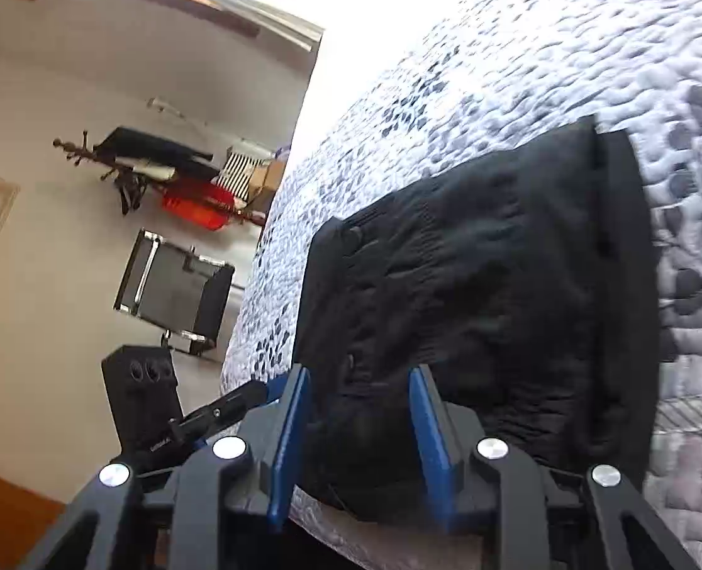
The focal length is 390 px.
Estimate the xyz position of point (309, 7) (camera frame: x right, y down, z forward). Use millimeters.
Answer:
(-246, -1583, 1774)

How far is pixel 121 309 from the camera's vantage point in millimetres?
1609

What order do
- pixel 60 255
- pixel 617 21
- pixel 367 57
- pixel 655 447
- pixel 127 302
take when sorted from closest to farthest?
pixel 655 447 → pixel 617 21 → pixel 367 57 → pixel 127 302 → pixel 60 255

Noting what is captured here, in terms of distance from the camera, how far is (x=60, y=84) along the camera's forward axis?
1998mm

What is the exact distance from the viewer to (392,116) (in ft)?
1.75

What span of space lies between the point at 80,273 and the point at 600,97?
2.60m

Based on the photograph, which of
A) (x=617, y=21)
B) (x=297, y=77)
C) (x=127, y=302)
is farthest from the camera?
(x=297, y=77)

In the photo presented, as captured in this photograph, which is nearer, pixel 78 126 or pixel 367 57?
pixel 367 57

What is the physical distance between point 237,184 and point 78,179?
117.2cm

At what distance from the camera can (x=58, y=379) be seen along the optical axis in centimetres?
181.5

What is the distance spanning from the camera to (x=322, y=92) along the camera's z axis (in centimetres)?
106.5

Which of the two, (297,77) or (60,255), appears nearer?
(60,255)

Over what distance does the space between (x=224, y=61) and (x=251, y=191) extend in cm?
96.1

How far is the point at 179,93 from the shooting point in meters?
2.46

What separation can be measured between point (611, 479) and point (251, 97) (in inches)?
115.61

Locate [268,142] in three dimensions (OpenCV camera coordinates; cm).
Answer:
(-68.1, -116.3, 295.2)

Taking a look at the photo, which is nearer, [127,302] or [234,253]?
[127,302]

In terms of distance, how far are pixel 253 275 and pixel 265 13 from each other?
168.0cm

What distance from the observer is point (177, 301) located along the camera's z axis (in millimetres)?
1929

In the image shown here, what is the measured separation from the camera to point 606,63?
191mm

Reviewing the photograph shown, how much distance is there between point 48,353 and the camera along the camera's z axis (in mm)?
1808

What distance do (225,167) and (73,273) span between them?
130.9 centimetres

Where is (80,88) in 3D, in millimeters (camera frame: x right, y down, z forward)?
(-2070, -1481, 2106)
